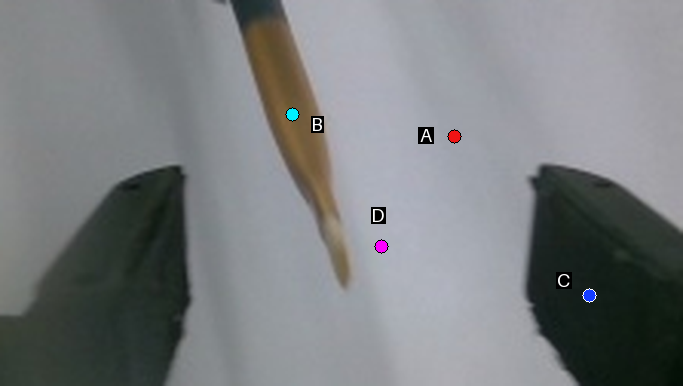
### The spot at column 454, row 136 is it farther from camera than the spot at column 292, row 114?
yes

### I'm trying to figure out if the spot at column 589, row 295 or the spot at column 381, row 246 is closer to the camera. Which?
the spot at column 589, row 295

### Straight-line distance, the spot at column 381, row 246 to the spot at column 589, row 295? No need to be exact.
115 millimetres

